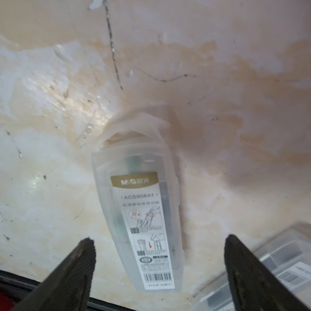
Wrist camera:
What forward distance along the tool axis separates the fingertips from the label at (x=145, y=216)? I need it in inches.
0.5 in
